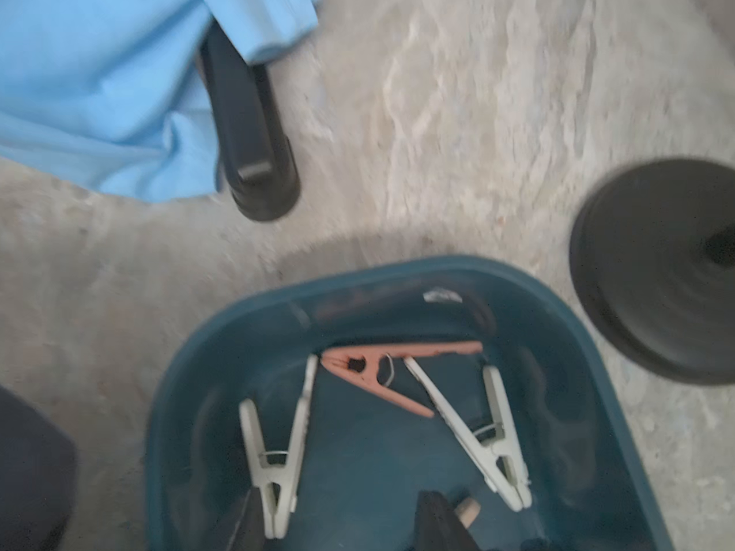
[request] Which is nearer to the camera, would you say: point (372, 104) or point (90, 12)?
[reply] Point (90, 12)
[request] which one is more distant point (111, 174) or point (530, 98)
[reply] Point (530, 98)
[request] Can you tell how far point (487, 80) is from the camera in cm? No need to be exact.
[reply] Approximately 26 centimetres
